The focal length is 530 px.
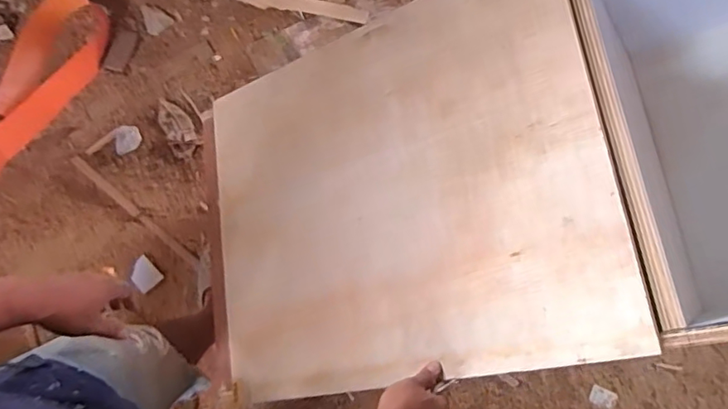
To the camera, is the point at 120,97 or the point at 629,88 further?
the point at 120,97

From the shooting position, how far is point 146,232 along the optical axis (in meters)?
1.551

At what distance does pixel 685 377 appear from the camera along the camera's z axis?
1.387 m

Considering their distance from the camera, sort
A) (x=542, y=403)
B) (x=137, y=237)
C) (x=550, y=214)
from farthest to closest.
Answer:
(x=137, y=237) → (x=542, y=403) → (x=550, y=214)

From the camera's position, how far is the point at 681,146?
1064 millimetres

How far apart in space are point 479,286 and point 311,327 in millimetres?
305

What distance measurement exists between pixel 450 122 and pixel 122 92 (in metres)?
1.284

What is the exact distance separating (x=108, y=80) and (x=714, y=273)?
68.34 inches

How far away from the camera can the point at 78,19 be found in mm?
1796

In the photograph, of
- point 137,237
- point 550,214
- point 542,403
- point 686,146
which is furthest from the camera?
point 137,237

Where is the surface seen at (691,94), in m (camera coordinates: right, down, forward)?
(0.681, -0.228, 1.029)

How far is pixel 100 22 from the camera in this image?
5.913 ft

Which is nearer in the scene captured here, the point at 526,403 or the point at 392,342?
the point at 392,342

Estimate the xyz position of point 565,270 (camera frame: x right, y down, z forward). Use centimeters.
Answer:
(25.8, 8.4, 65.3)

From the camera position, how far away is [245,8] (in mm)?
1698

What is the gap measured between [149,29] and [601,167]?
157.8 cm

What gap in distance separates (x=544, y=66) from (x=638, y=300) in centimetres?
33.2

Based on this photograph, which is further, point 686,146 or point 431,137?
point 686,146

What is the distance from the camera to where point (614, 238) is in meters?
0.619

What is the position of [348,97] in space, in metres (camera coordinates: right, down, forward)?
(-0.025, -0.187, 0.921)

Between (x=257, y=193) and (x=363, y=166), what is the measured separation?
26.3cm

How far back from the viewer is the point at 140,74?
66.85 inches

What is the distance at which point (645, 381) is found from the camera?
1372 mm
